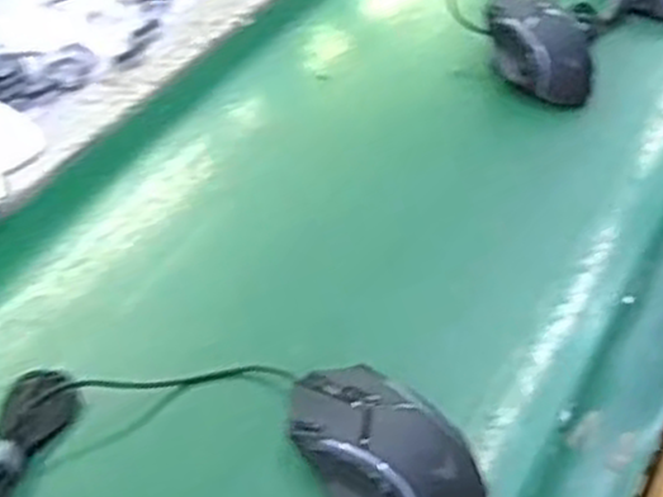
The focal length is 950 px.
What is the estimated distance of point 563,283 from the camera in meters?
0.62

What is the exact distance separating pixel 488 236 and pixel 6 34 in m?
0.41

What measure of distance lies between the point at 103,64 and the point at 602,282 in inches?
17.04

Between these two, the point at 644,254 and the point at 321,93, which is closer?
the point at 644,254

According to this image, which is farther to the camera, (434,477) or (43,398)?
(43,398)

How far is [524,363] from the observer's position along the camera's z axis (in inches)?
22.46

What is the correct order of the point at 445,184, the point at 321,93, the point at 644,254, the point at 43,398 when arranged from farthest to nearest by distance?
the point at 321,93 → the point at 445,184 → the point at 644,254 → the point at 43,398

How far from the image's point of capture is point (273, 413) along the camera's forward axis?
1.768ft

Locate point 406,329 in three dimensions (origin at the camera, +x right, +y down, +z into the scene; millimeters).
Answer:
(47, 51, 594)

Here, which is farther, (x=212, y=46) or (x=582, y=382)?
(x=212, y=46)

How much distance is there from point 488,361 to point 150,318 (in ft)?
0.69

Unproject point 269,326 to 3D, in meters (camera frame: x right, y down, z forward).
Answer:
(-0.037, 0.048, 0.588)

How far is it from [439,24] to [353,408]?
0.43m

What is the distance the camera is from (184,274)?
24.62 inches

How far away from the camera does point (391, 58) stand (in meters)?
0.80

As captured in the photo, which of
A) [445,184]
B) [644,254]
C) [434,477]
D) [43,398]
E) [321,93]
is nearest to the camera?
[434,477]

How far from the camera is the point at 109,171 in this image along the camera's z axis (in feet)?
2.29

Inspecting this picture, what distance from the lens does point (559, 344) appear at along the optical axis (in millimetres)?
578

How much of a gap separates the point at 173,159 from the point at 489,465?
0.34 meters

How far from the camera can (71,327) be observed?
1.927ft

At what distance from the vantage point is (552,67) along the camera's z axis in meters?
0.73

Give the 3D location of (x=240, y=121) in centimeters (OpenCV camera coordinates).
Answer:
(-6.8, -9.6, 74.6)

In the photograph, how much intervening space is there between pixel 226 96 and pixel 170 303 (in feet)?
0.74
